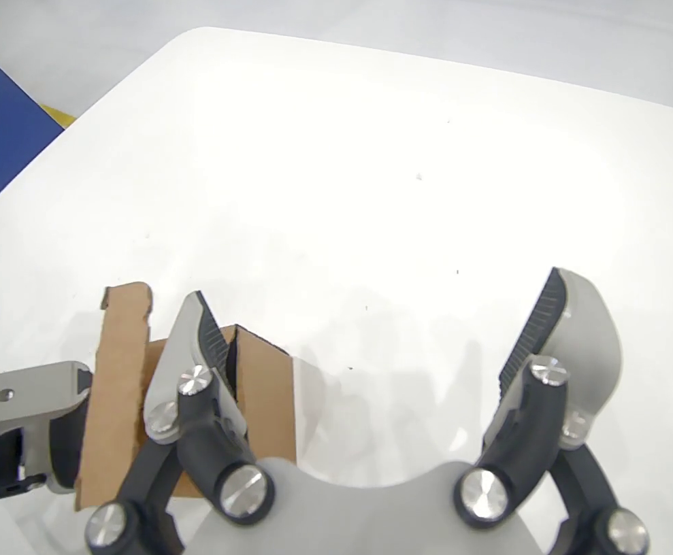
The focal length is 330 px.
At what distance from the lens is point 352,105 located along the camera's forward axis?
1.240 ft

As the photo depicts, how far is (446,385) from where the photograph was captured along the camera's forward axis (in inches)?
8.68

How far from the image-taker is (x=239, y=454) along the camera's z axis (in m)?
0.072

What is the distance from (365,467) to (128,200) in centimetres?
37.0

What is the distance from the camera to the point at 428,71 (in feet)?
1.245

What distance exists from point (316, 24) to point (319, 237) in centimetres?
211.8

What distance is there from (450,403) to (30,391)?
0.219 m

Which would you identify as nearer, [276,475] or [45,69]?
[276,475]

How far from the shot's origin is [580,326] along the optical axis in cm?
7.5

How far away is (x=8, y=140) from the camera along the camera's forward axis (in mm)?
998

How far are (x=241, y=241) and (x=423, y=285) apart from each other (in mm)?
174

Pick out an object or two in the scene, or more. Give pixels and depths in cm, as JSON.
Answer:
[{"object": "carton", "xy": [262, 392], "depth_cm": 18.9}]

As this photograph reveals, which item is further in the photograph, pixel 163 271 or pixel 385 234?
pixel 163 271

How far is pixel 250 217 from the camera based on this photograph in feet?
1.075

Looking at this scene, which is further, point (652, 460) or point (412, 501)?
point (652, 460)

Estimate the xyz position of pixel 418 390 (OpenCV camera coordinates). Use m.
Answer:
(0.058, 0.078, 0.223)

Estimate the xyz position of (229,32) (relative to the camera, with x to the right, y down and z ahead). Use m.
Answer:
(-0.174, -0.401, 0.528)

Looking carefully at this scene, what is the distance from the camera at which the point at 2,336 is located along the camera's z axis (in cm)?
32.5
